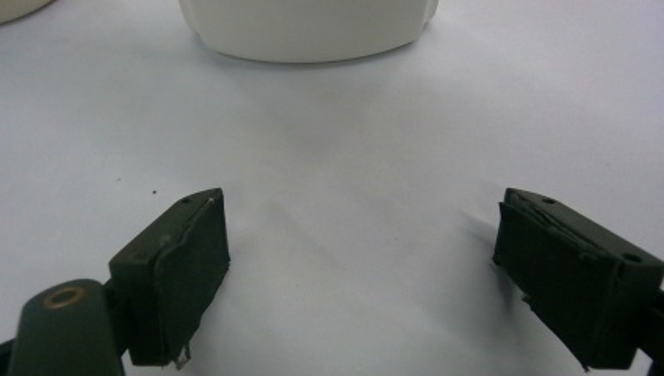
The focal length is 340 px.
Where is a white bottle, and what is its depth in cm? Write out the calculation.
Pixel: (268, 30)
Endpoints: (196, 31), (420, 31)
Span in the image = 420 − 196 = 224 px
True span ≈ 9.0 cm
Depth = focal length × true span ÷ span in the image = 340 × 9.0 ÷ 224 = 13.7 cm
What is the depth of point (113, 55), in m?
0.141
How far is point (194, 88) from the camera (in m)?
0.133
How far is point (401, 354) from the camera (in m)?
0.090
